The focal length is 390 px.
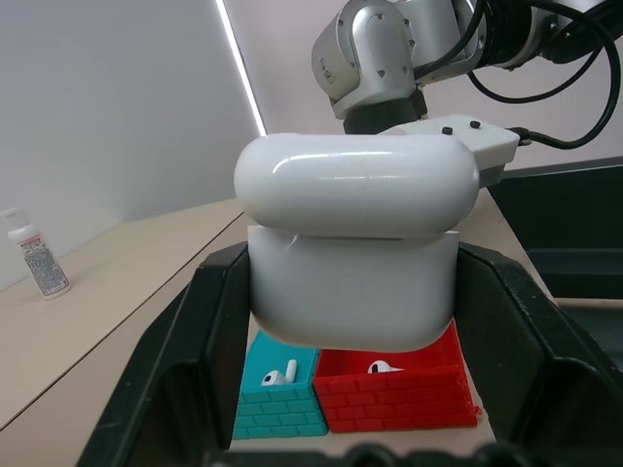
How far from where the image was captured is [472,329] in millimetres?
85

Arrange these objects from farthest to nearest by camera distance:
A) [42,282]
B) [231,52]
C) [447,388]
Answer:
[231,52]
[42,282]
[447,388]

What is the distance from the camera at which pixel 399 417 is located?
189 mm

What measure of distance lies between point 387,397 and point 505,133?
0.154m

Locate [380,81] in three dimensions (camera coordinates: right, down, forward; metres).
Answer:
(0.045, -0.102, 0.255)

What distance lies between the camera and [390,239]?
0.086 meters

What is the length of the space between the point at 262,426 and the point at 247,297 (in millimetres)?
150

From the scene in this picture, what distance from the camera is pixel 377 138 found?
8.1 cm

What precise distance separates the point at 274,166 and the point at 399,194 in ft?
0.085

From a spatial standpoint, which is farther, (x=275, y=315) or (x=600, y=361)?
(x=275, y=315)

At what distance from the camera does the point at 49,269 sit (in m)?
0.520

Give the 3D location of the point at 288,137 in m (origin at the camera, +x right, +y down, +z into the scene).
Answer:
(-0.005, -0.021, 0.085)

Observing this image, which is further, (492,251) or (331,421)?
(331,421)

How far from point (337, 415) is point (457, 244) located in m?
0.144

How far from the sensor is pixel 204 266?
82mm

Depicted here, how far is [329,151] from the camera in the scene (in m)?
0.079

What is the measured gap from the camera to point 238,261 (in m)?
0.087

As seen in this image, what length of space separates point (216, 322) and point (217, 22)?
1.165m

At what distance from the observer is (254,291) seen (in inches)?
3.73

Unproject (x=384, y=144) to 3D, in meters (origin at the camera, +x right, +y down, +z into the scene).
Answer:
(0.015, -0.019, 0.079)

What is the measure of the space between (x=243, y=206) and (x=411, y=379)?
13.6 cm

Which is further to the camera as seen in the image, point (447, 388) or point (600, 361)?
point (447, 388)

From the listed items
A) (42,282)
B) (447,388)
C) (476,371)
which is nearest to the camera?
(476,371)
